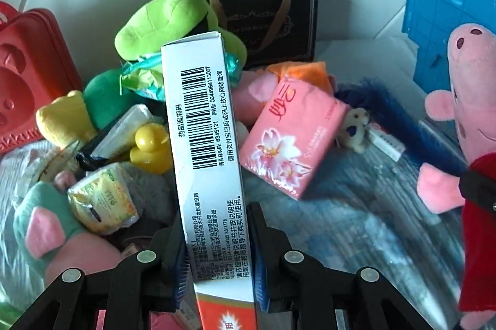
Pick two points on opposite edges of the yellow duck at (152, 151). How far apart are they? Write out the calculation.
True size ≈ 4.9 cm
Endpoints: (147, 171), (161, 125)
Size in pixels = √((161 − 147)² + (171 − 125)²) = 48 px
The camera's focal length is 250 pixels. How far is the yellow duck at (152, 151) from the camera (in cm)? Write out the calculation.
Distance from the camera = focal length × true size / size in pixels = 250 × 4.9 / 48 = 25.5 cm
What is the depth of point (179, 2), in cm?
25.3
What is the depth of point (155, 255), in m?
0.08
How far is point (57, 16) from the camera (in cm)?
43.3
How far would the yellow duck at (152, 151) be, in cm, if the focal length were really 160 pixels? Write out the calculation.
Distance from the camera = focal length × true size / size in pixels = 160 × 4.9 / 48 = 16.3 cm
